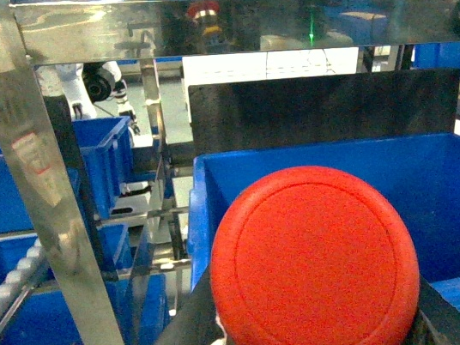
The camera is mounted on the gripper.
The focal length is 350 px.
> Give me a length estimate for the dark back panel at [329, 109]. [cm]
About 46.8 cm.
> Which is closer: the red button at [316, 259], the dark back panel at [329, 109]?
The red button.
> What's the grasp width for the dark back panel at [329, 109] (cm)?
About 10.9 cm.
